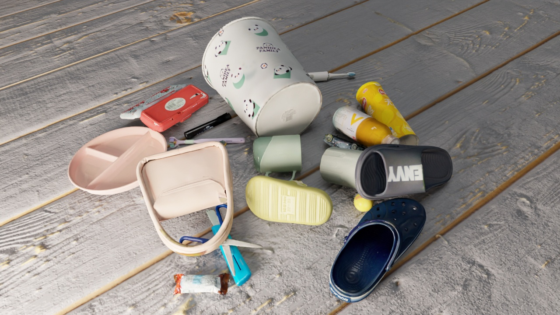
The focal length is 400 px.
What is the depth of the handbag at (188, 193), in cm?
81.1
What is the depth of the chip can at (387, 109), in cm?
99.2
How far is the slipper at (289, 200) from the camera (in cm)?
83.2
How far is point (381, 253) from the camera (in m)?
0.70
